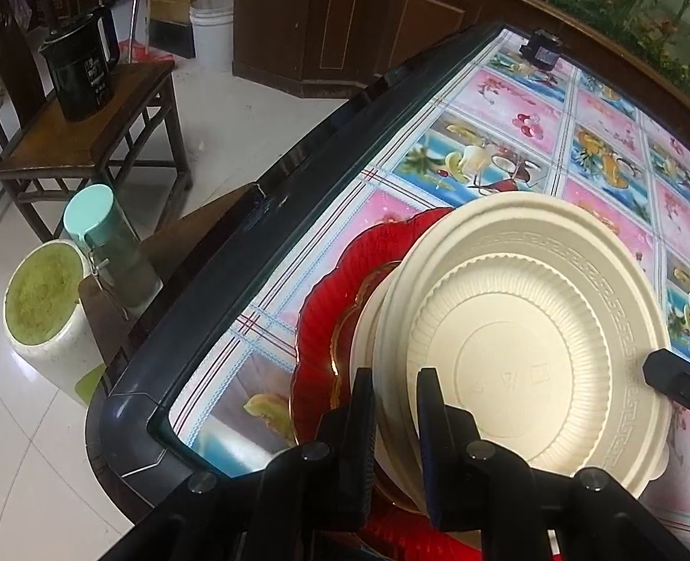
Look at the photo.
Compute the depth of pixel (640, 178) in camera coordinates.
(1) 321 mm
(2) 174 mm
1
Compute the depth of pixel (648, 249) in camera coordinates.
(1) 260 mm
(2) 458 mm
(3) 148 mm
1
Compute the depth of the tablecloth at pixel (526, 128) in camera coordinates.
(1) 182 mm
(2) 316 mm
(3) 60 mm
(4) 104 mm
2
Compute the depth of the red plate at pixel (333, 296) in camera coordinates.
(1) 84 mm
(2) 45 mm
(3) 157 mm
3
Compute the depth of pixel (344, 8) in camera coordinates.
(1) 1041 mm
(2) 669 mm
1
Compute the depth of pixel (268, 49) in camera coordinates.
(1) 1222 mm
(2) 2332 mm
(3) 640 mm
1
